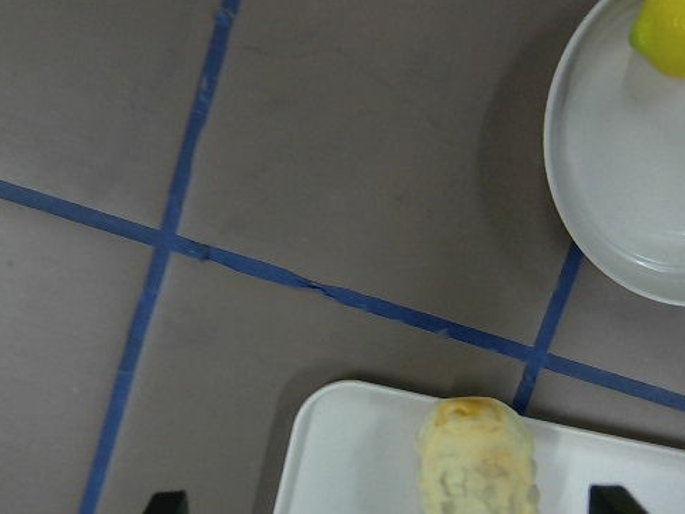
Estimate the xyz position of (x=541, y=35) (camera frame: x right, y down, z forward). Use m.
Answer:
(0.115, -0.128, 0.377)

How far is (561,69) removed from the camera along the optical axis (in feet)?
1.16

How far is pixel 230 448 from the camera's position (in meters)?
0.40

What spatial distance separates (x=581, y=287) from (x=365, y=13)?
0.21m

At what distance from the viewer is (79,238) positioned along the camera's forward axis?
0.38 m

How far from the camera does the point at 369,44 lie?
372mm

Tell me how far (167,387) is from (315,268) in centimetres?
11.6

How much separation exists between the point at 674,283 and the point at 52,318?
0.37 meters

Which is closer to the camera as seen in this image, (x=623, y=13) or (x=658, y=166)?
(x=623, y=13)

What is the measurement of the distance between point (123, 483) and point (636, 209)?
1.158ft

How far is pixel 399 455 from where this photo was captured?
0.41 meters

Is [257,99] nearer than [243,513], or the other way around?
[257,99]

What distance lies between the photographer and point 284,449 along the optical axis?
0.40 m

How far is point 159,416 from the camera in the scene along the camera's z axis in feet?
1.30

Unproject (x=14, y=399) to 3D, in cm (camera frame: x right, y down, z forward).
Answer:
(-19.7, 8.6, 38.9)

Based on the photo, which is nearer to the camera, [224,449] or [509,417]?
[509,417]

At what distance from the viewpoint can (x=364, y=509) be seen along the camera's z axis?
410mm

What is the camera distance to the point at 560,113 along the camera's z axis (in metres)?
0.37

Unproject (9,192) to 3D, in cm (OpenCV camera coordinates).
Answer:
(-19.1, -3.7, 37.2)

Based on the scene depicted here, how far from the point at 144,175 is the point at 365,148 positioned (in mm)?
129

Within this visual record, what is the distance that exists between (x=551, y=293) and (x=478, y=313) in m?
0.05
